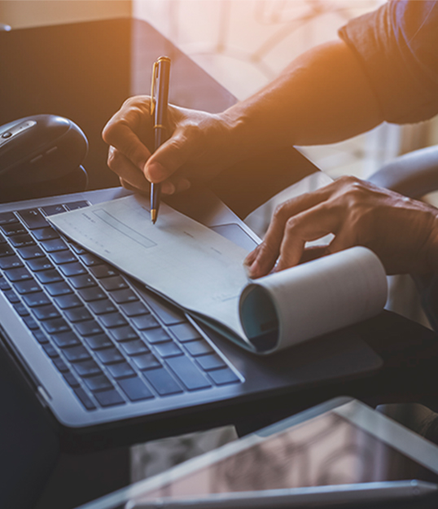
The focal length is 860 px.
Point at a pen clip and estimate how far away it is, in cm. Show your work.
Pixel: (153, 88)
Edge pixels: (151, 114), (155, 62)
Apparent span = sqrt((155 - 151)^2 + (114 - 62)^2) = 52 px
True span ≈ 4.4 cm
Distance from the camera = focal length * true span / apparent span = 860 * 4.4 / 52 = 72.8 cm
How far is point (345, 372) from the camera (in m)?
0.53
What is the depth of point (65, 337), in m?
0.55
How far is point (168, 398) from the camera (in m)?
0.51
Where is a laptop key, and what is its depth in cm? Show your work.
Pixel: (188, 373)
Edge pixels: (168, 358), (207, 388)
Apparent span = sqrt((207 - 168)^2 + (388 - 358)^2) = 49 px
True span ≈ 3.0 cm
Distance from the camera = focal length * true span / apparent span = 860 * 3.0 / 49 = 52.7 cm
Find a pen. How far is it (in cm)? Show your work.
Pixel: (159, 120)
Edge pixels: (154, 222), (162, 56)
Apparent span = sqrt((162 - 154)^2 + (222 - 56)^2) = 166 px
True span ≈ 14.1 cm
Distance from the camera = focal length * true span / apparent span = 860 * 14.1 / 166 = 73.0 cm
